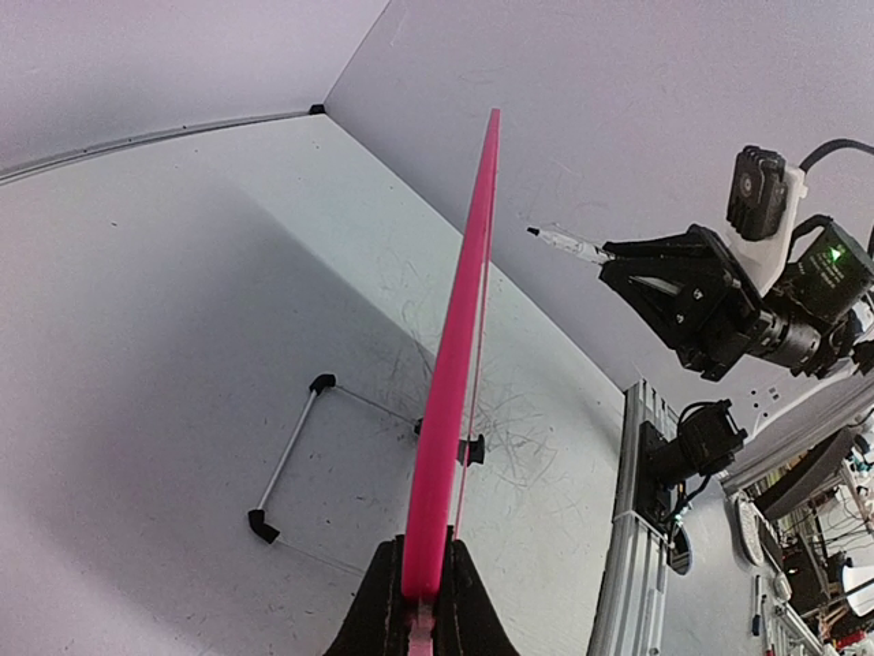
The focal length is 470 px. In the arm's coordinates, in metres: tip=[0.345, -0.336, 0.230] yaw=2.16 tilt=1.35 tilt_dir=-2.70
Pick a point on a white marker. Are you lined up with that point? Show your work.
White marker: at (581, 249)
Going straight down, the gripper lands at: (221, 640)
Gap right in the picture ~ 0.101 m
Gap up in the picture ~ 0.193 m
Picture right, in the arm's axes = (cos(yaw), sin(yaw)) = (cos(2.16), sin(2.16)) = (-0.556, 0.831)
Picture up, in the arm's axes = (-sin(yaw), cos(yaw)) = (-0.831, -0.556)
Move = gap right * picture right + gap up * picture up = 0.101 * (-0.556, 0.831) + 0.193 * (-0.831, -0.556) = (-0.217, -0.023) m
New position = tip + move = (0.345, -0.336) + (-0.217, -0.023) = (0.128, -0.359) m
Distance to move = sqrt((-0.217)**2 + (-0.023)**2) = 0.218 m
Lined up (within 0.02 m)? 0.218 >= 0.02, so no
